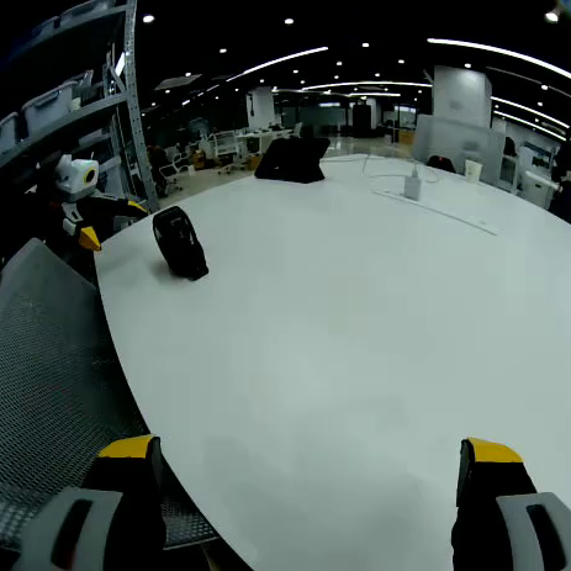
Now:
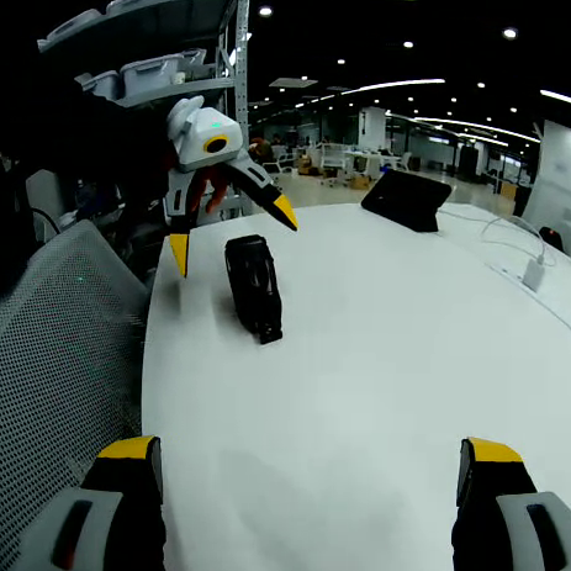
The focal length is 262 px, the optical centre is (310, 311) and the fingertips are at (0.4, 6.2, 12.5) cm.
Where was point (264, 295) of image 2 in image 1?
[188, 245]
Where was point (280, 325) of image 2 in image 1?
[205, 264]
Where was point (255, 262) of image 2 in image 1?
[178, 220]
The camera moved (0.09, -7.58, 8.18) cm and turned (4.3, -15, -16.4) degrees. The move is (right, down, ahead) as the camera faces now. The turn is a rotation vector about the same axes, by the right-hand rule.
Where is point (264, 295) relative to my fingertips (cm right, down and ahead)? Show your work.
Match in image 1: (188, 245)
Lens distortion: too large to triangulate
Depth by eye ≈ 25.2 cm
Right of the camera = (x − centre x) × depth ÷ focal length = (264 − 310) × 25.2 ÷ 262 = -4.4 cm
Down from the camera = (y − centre y) × depth ÷ focal length = (295 − 311) × 25.2 ÷ 262 = -1.5 cm
Offset = (right, down, depth) − fingertips = (-4.4, -1.5, 25.2) − (0.4, 6.2, 12.5) = (-4.8, -7.7, 12.7) cm
Is that point where the fingertips would close? no
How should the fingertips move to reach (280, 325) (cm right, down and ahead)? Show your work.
Match in image 1: (205, 264)
Lens distortion: too large to triangulate
Depth by eye ≈ 26.4 cm
Right of the camera = (x − centre x) × depth ÷ focal length = (280 − 310) × 26.4 ÷ 262 = -3.0 cm
Down from the camera = (y − centre y) × depth ÷ focal length = (325 − 311) × 26.4 ÷ 262 = 1.4 cm
Offset = (right, down, depth) − fingertips = (-3.0, 1.4, 26.4) − (0.4, 6.2, 12.5) = (-3.4, -4.8, 13.9) cm
Is that point where the fingertips would close? no
